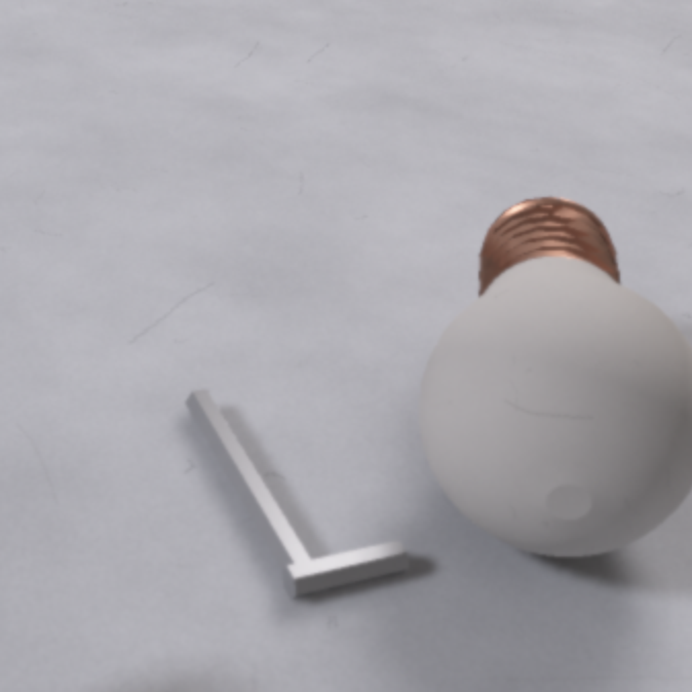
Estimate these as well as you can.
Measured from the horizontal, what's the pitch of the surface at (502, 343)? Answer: 43 degrees.
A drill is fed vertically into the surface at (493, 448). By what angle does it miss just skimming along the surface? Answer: 11 degrees.
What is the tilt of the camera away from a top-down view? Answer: 57 degrees.
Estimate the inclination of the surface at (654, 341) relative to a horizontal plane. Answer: 29 degrees.
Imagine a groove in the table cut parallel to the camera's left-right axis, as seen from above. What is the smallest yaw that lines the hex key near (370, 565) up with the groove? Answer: 64 degrees.
